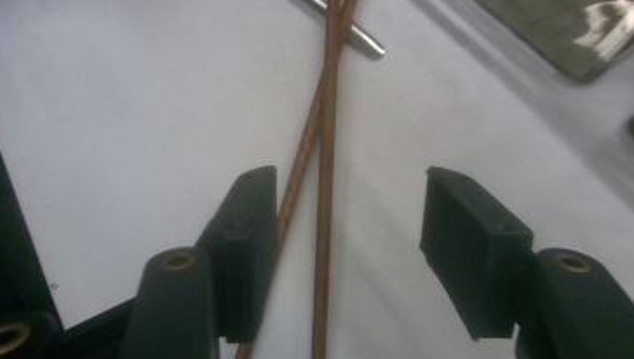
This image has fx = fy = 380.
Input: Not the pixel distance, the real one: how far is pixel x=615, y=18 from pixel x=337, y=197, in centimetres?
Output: 13.0 cm
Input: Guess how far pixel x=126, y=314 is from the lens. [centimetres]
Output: 6.4 cm
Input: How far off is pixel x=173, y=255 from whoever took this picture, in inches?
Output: 2.7 in
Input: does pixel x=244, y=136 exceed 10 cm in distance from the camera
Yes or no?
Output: yes
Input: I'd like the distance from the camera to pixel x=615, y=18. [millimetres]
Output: 144 mm
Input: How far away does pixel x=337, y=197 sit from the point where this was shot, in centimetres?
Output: 16.4 cm
